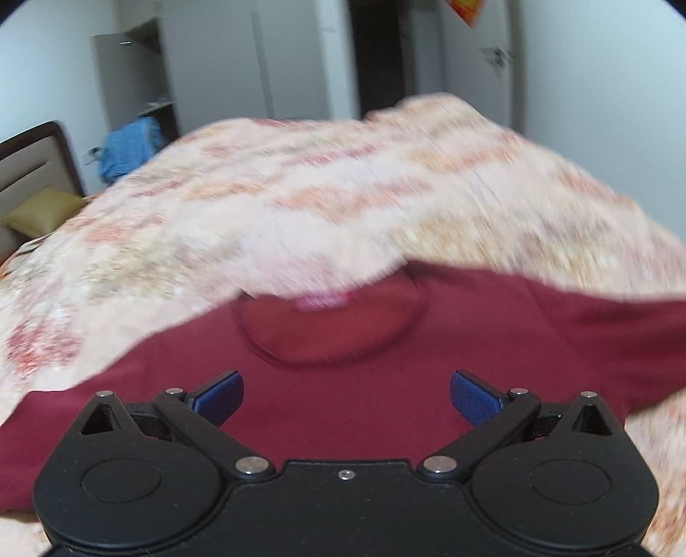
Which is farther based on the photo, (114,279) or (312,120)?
(312,120)

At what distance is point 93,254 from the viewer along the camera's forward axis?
1.597 ft

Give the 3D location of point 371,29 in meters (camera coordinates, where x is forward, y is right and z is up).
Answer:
(2.942, 0.274, 3.250)

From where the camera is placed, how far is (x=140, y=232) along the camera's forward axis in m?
0.526

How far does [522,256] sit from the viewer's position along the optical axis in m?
0.329

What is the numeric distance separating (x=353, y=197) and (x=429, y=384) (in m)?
0.372

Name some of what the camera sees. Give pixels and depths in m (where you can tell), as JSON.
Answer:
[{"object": "yellow pillow", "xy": [38, 210]}, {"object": "pink label", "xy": [321, 302], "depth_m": 0.303}, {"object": "peach floral quilt", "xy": [343, 193], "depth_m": 0.529}]

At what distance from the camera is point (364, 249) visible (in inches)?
14.78

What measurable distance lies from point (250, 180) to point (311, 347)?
0.559m

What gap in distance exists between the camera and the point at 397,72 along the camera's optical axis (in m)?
3.305

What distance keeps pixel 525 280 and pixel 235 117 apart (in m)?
2.627

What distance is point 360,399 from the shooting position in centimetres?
21.4

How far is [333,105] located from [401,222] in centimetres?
232.1

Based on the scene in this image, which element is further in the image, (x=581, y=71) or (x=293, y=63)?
(x=293, y=63)

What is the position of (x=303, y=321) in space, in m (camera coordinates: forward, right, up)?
(0.284, -0.040, -0.025)

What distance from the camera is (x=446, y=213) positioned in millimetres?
420

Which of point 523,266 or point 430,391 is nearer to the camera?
point 430,391

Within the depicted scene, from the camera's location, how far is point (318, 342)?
26.2cm
